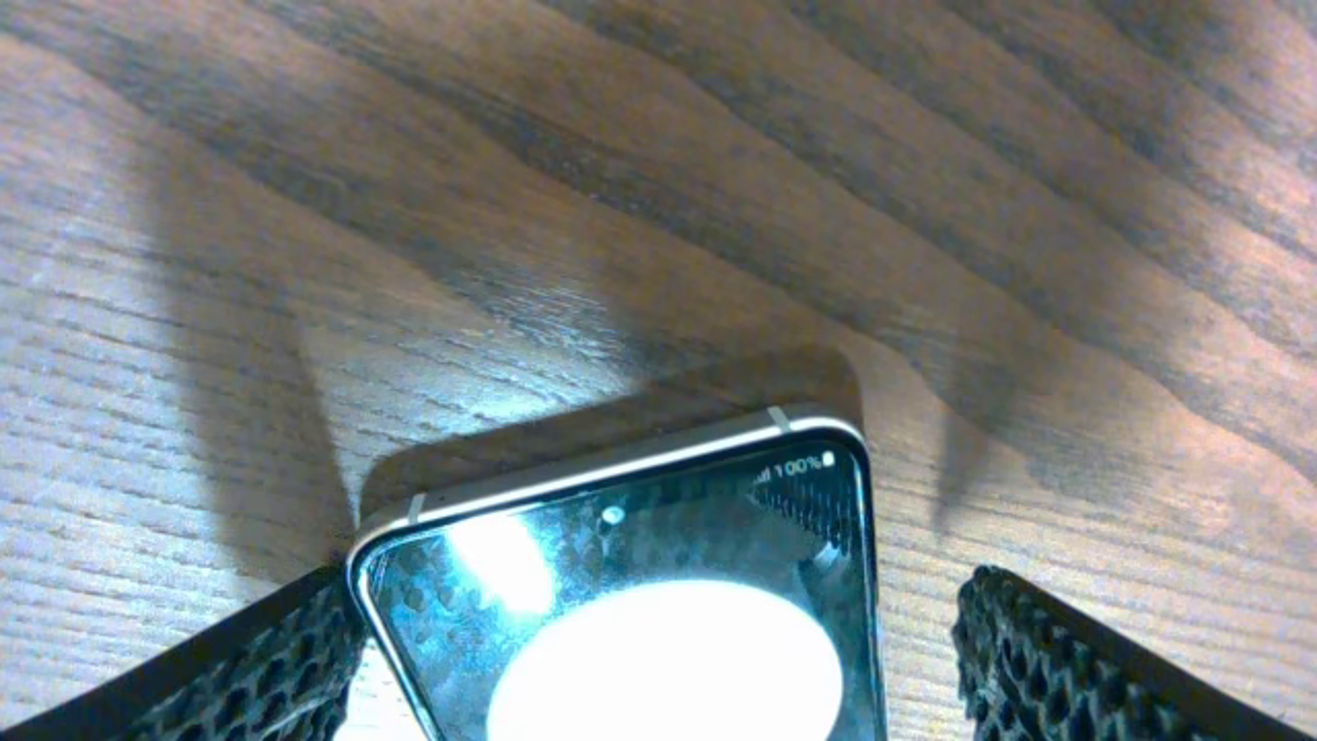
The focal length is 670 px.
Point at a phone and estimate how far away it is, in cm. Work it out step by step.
Location: (624, 593)
Endpoints: (356, 601), (875, 570)
Apparent size = √((875 − 356)² + (601 − 570)²) = 520 px
Physical size ≈ 7.3 cm
Distance from the camera = focal length × physical size / apparent size = 670 × 7.3 / 520 = 9.4 cm
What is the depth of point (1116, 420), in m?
0.11
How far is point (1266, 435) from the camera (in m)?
0.11
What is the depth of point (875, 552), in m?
0.10
